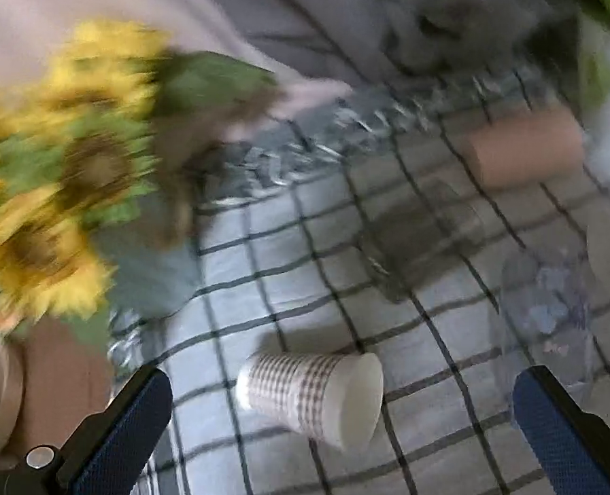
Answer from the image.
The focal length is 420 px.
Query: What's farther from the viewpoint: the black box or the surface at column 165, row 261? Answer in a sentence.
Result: No black box in view, so I can't say.
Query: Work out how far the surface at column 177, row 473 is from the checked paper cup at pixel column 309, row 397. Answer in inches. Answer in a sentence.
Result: The actual distance between the surface at column 177, row 473 and the checked paper cup at pixel column 309, row 397 is close to 6.3 inches.
